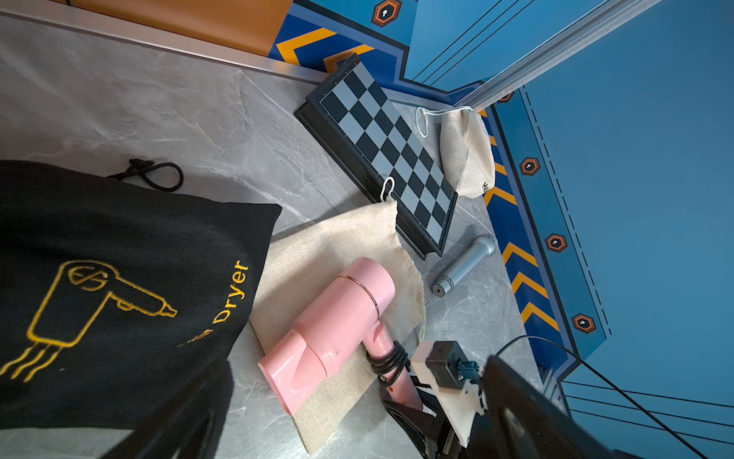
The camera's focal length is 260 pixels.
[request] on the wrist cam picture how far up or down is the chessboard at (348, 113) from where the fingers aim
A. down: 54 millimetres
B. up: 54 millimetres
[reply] B.
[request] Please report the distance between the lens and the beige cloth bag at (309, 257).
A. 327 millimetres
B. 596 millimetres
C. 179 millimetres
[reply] A.
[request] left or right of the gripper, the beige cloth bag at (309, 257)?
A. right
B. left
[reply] B.
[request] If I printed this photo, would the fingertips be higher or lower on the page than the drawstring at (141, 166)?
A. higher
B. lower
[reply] B.
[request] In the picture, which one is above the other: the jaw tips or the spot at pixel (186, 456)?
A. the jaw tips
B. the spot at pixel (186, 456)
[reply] A.
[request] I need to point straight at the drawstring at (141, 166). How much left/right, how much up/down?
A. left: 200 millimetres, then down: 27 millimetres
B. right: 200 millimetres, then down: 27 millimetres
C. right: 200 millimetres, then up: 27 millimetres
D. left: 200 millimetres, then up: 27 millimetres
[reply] D.
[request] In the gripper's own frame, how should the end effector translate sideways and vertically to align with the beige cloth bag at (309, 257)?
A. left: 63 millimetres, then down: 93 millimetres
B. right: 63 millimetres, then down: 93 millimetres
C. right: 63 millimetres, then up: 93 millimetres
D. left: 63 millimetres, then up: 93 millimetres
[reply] A.
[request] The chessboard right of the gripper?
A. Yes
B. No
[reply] B.
